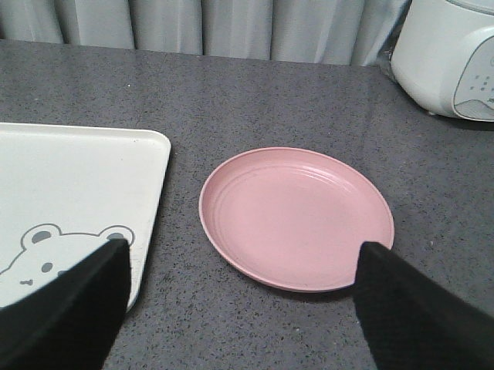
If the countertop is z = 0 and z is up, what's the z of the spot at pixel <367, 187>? Roughly 2.7 cm.
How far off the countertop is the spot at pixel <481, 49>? Roughly 12.8 cm.
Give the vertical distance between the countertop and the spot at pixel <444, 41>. Roughly 12.0 cm.
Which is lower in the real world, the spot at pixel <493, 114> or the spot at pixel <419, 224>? The spot at pixel <419, 224>.
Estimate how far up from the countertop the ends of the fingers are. Roughly 20.3 cm.
